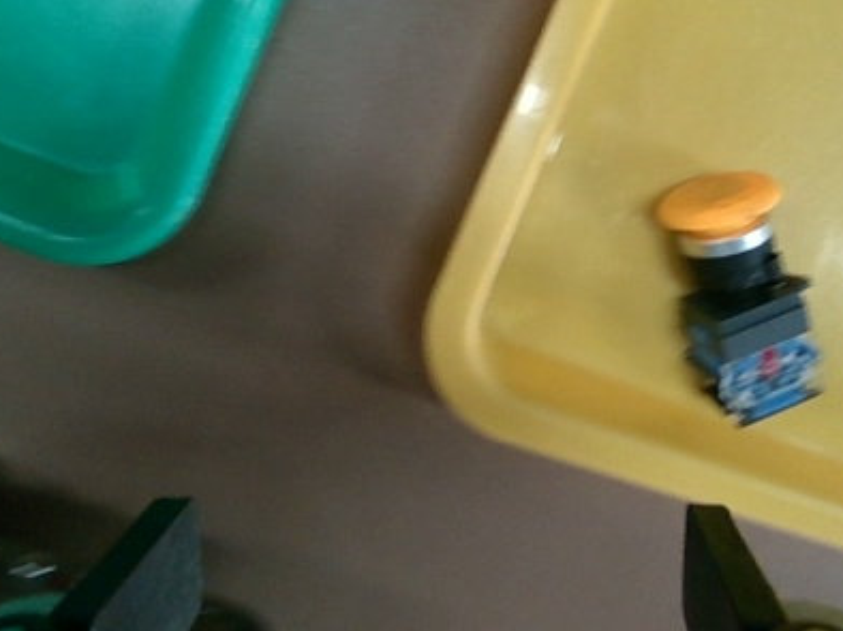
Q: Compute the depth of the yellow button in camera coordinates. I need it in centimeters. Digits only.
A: 25.7
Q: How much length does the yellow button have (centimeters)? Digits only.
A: 3.9
